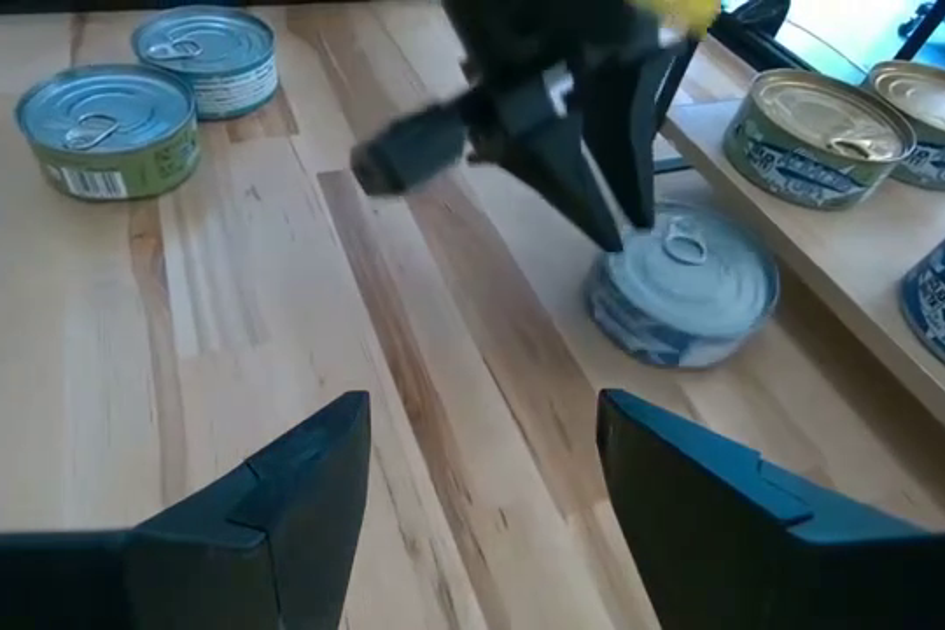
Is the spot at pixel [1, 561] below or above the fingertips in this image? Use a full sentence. The spot at pixel [1, 561] appears below the fingertips in the image.
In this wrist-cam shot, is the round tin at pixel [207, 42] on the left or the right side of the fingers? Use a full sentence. Relative to the end effector, the round tin at pixel [207, 42] falls on the left.
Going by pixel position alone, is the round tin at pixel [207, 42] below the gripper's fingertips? No.
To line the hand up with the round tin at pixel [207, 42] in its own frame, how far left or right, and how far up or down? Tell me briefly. The gripper should go 15.7 centimeters left and 9.1 centimeters up.
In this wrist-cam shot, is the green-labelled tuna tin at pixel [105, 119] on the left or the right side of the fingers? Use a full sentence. Relative to the end effector, the green-labelled tuna tin at pixel [105, 119] falls on the left.
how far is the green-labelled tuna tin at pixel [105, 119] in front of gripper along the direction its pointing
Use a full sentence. Along the gripper's pointing direction, the green-labelled tuna tin at pixel [105, 119] lies ahead of the fingertips by 21.7 centimeters.
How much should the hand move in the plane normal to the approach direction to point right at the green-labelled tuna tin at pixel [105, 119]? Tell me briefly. The gripper should go 18.5 centimeters left and 4.8 centimeters up.
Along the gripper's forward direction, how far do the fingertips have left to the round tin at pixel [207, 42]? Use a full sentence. To be level with the round tin at pixel [207, 42], the gripper must still advance 29.8 centimeters.
